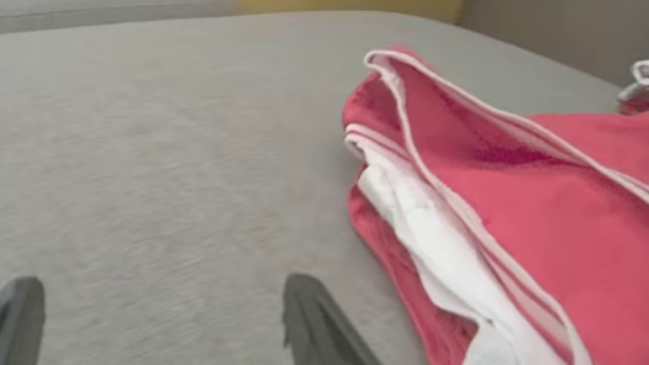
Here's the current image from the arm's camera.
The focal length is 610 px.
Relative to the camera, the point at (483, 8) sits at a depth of 92.6 centimeters.
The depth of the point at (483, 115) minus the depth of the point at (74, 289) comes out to 8.4 centimeters.
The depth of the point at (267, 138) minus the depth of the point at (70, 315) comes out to 11.8 centimeters.
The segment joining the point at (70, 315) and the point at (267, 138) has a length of 13.7 centimeters.
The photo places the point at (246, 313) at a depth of 17.4 centimeters.
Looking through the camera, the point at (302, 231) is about 21.6 centimeters away.
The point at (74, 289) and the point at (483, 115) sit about 15.9 centimeters from each other.
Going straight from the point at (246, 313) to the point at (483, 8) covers 83.0 centimeters.
